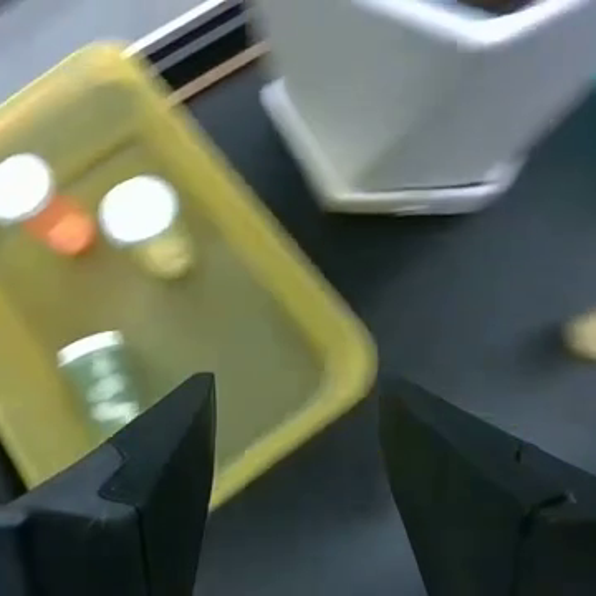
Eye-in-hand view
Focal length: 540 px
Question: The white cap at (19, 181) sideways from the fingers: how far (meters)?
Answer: Left by 0.114 m.

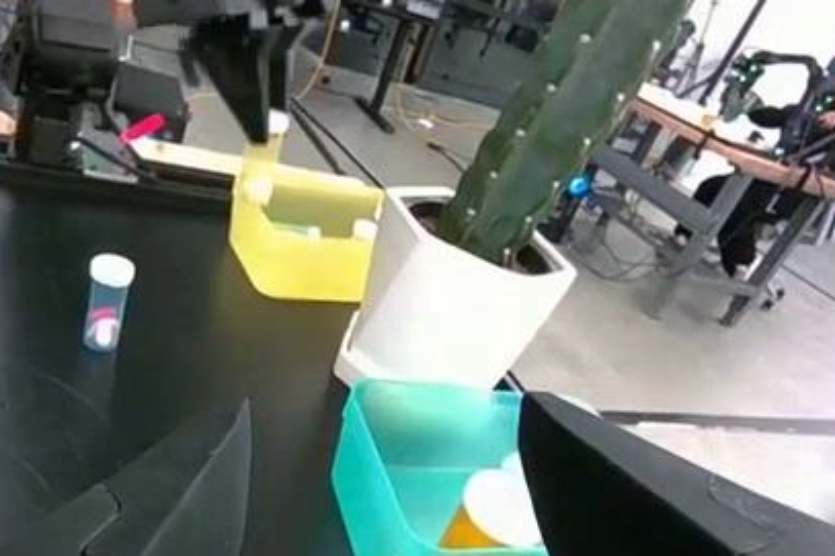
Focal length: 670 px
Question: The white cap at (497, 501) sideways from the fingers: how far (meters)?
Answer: Right by 0.071 m.

